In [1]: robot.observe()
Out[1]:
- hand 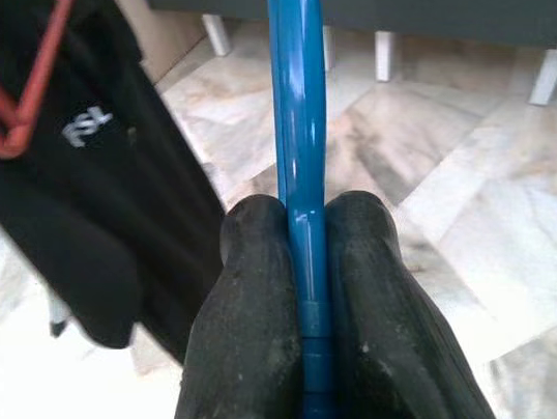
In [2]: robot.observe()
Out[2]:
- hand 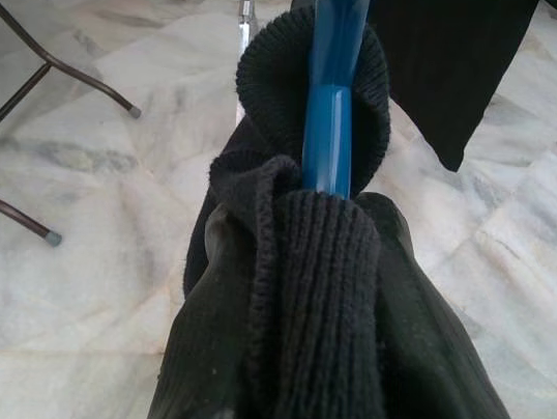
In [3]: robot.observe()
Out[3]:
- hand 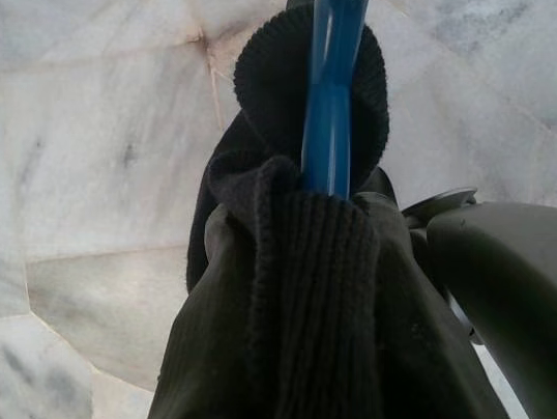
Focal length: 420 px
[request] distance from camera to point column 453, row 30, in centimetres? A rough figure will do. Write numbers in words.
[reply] fifty-nine centimetres
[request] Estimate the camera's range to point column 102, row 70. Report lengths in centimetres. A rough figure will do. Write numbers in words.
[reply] sixty-five centimetres
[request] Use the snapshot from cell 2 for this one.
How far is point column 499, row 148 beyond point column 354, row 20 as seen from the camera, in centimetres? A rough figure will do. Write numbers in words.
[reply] ninety-nine centimetres
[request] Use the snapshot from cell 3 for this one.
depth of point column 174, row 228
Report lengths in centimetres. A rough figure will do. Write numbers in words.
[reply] sixty-six centimetres
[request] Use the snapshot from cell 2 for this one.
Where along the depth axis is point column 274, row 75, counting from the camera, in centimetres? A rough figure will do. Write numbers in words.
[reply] nine centimetres
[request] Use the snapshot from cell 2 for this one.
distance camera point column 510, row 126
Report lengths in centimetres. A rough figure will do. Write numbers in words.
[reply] one hundred eleven centimetres
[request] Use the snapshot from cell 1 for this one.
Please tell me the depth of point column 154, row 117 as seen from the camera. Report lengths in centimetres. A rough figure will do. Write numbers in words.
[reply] forty-three centimetres
